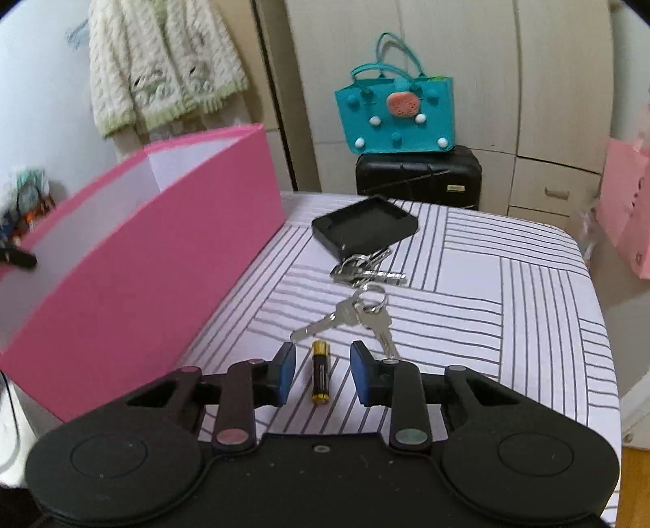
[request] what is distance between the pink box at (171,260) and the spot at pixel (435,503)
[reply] 202 mm
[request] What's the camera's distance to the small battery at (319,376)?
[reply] 174 mm
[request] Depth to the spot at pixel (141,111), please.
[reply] 734 mm
